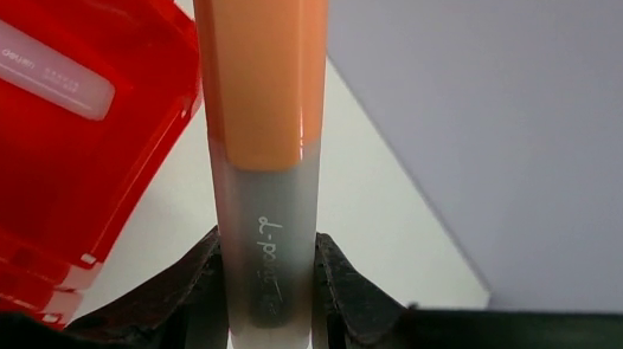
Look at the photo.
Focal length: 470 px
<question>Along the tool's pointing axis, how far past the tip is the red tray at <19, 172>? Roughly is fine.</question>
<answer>0.07 m</answer>
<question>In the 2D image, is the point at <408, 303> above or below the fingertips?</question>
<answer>below</answer>
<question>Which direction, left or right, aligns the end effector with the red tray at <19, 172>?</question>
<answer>left</answer>
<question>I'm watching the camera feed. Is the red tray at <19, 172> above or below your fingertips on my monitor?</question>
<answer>above</answer>
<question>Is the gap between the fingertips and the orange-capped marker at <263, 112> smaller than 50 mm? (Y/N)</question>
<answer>N</answer>
